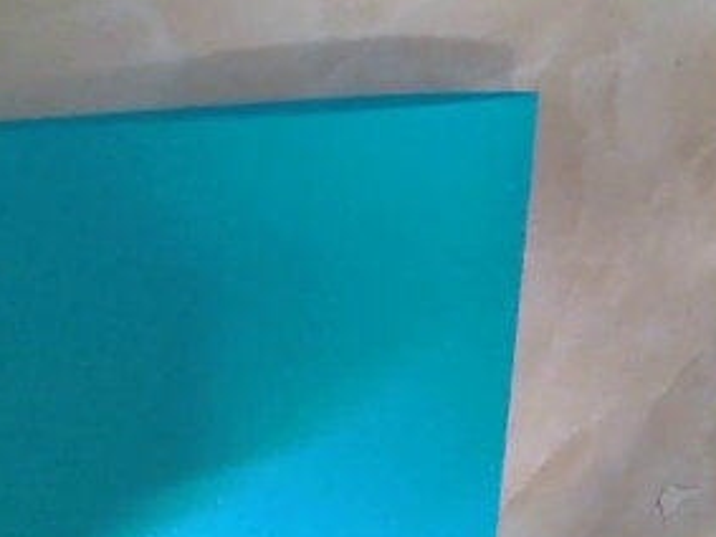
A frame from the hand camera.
(1) Calculate the distance from the spot at pixel (626, 72) to the spot at pixel (423, 358). (Unit: mm) Leave out the unit.
Solution: 58
(2) Is the sheet near (77, 424) nearer than 50 mm to the camera or not? Yes or no? If something is missing from the image, reply "null".
Solution: No.
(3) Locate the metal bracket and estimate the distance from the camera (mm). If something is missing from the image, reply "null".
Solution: null
